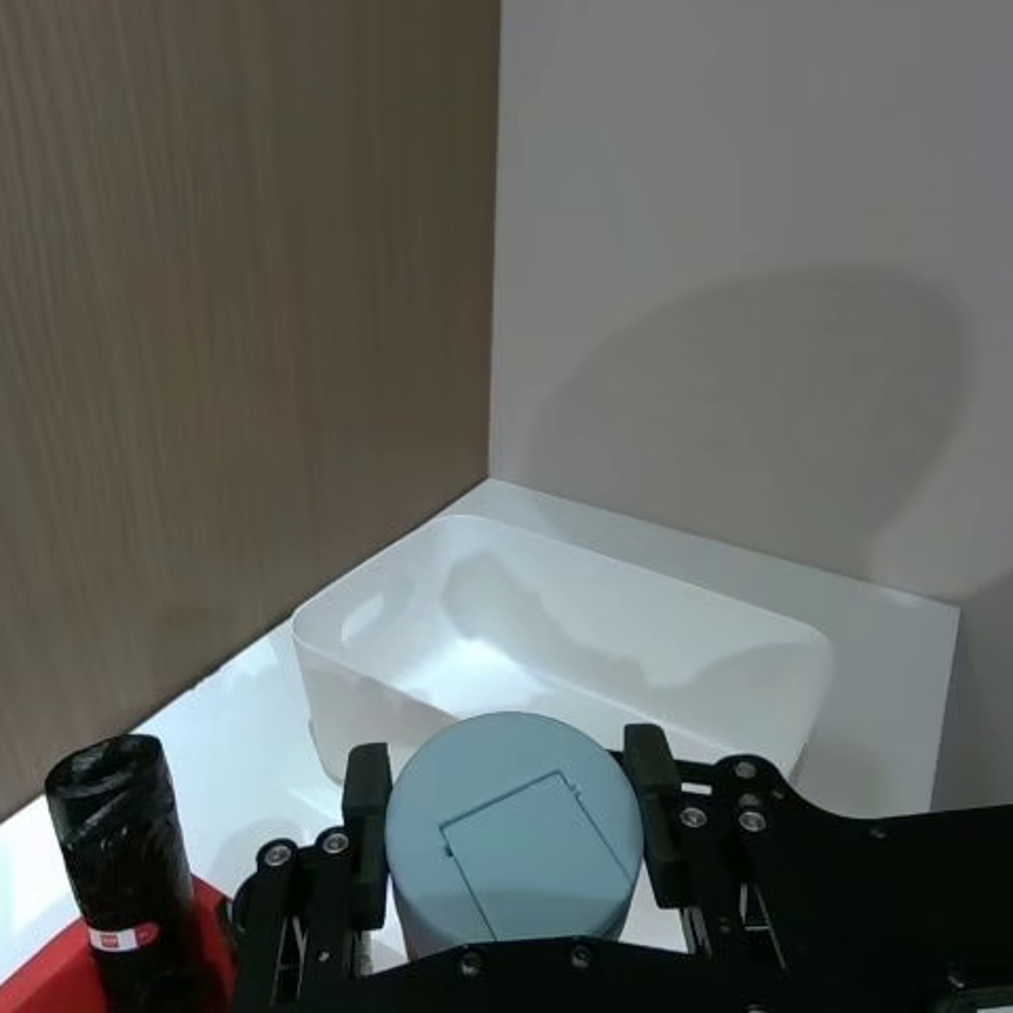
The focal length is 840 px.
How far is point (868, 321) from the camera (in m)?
0.68
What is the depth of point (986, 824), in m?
0.20
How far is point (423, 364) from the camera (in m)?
0.79
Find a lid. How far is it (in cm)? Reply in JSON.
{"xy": [513, 834], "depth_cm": 16.5}
